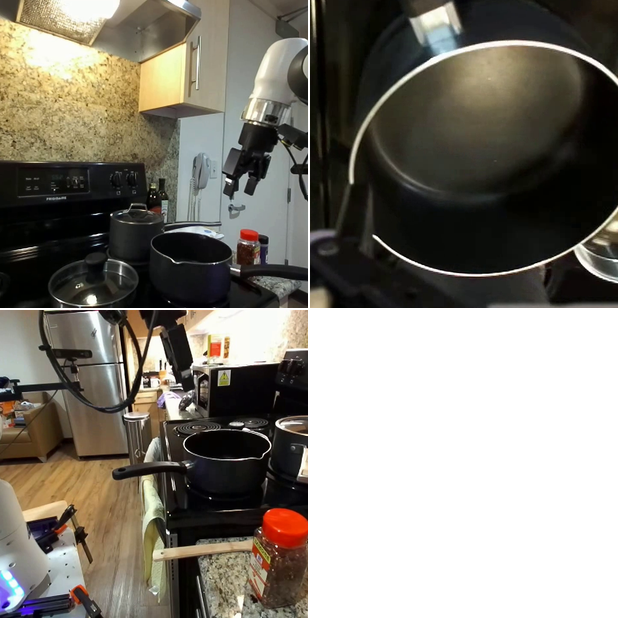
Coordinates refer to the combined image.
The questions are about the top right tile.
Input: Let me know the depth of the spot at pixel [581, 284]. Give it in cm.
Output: 59.6 cm
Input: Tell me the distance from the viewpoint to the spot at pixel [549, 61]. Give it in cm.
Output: 39.9 cm
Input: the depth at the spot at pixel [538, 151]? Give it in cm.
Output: 44.9 cm
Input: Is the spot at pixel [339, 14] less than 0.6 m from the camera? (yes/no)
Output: yes
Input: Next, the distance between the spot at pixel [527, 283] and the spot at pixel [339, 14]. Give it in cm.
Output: 29.8 cm
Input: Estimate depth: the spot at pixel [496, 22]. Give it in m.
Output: 0.303 m
